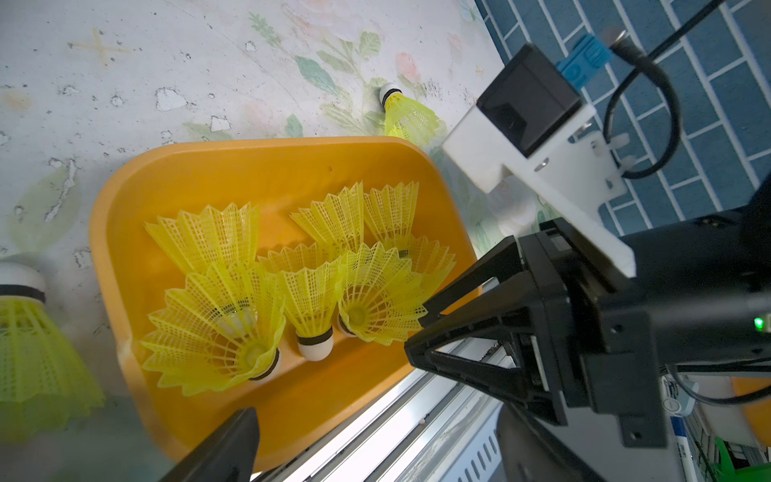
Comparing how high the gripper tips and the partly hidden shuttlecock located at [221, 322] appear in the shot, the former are lower.
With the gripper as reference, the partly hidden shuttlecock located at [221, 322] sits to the left.
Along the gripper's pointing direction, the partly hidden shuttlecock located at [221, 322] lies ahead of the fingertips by 6.7 cm.
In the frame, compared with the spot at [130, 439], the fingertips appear higher.
